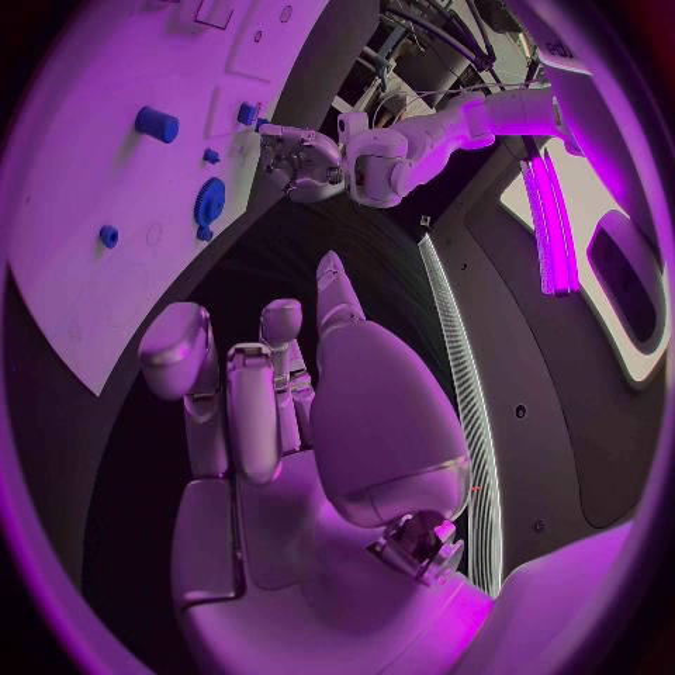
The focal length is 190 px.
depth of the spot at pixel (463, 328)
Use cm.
About 155.6 cm
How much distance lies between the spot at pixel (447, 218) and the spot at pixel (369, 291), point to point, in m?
About 2.111 m
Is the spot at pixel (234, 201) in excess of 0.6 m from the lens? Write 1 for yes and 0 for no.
0
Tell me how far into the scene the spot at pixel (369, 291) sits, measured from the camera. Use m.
About 1.282 m
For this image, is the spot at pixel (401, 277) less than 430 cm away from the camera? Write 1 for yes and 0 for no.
1
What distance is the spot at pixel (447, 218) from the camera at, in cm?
About 229.1 cm
